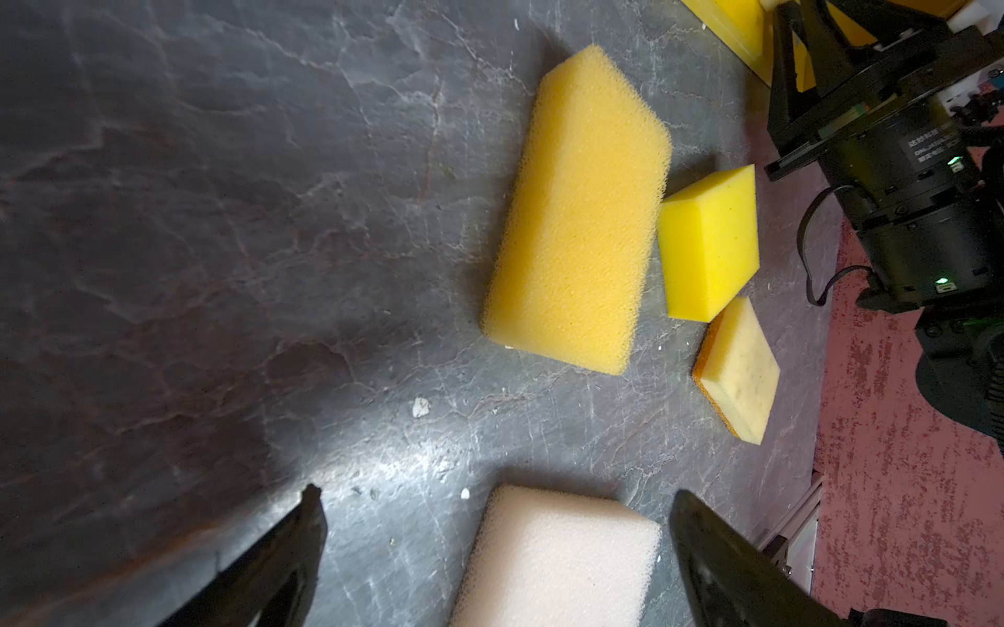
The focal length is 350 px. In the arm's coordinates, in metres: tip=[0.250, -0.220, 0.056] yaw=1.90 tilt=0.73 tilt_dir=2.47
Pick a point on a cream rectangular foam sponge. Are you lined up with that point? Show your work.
Cream rectangular foam sponge: pixel (562, 558)
Spot straight below the gripper: (416, 447)
Error right in the picture: about 0.054 m
Error up in the picture: about -0.053 m
Picture right, in the arm's axes = (cos(yaw), sin(yaw)) = (cos(1.90), sin(1.90)) = (-0.323, 0.946)
Picture up, in the arm's axes = (-sin(yaw), cos(yaw)) = (-0.946, -0.323)
Move = error right * picture right + error up * picture up = 0.054 * (-0.323, 0.946) + (-0.053) * (-0.946, -0.323) = (0.033, 0.068) m
Goal = tip + move = (0.250, -0.220) + (0.033, 0.068) = (0.283, -0.152) m
Length of the move = sqrt(0.033^2 + 0.068^2) = 0.076 m
Lined up (within 0.02 m)? 0.076 >= 0.02, so no
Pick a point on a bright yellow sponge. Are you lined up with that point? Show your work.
Bright yellow sponge: pixel (591, 181)
Spot straight below the gripper: (416, 447)
Error right in the picture: about 0.064 m
Error up in the picture: about 0.093 m
Picture right, in the arm's axes = (cos(yaw), sin(yaw)) = (cos(1.90), sin(1.90)) = (-0.323, 0.946)
Picture up, in the arm's axes = (-sin(yaw), cos(yaw)) = (-0.946, -0.323)
Move = error right * picture right + error up * picture up = 0.064 * (-0.323, 0.946) + 0.093 * (-0.946, -0.323) = (-0.109, 0.031) m
Goal = tip + move = (0.250, -0.220) + (-0.109, 0.031) = (0.141, -0.189) m
Length of the move = sqrt((-0.109)^2 + 0.031^2) = 0.113 m
Lined up (within 0.02 m)? 0.113 >= 0.02, so no
